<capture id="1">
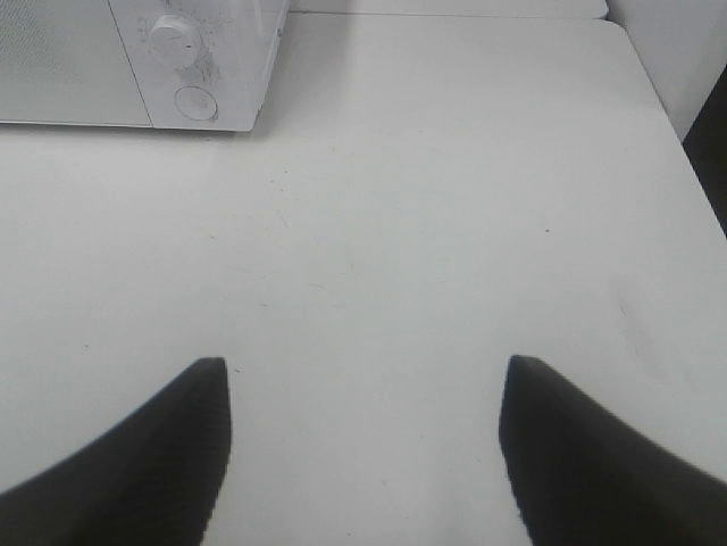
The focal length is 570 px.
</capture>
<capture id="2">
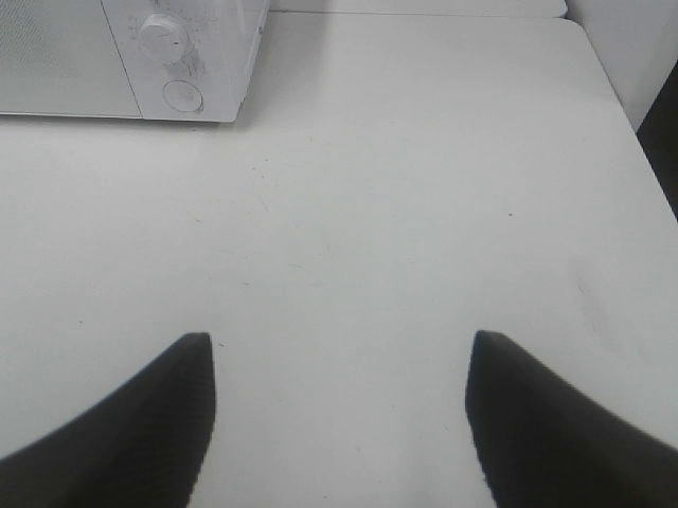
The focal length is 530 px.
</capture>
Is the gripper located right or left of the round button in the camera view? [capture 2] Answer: right
